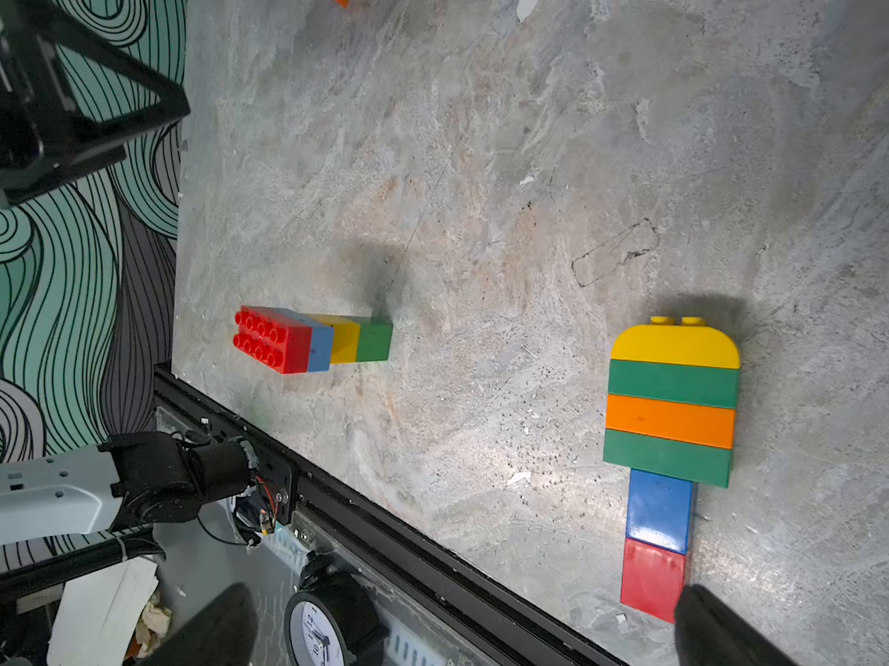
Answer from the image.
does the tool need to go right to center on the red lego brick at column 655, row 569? Yes
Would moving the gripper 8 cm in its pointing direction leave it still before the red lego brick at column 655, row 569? Yes
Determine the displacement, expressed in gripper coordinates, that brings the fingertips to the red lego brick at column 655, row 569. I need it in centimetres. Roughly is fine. Right: 11 cm, down: 11 cm, forward: 10 cm
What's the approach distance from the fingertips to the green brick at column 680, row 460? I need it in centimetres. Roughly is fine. 12 cm
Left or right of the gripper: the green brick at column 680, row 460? Right
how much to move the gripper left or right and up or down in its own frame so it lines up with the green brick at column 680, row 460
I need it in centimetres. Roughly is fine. Right: 12 cm, down: 5 cm
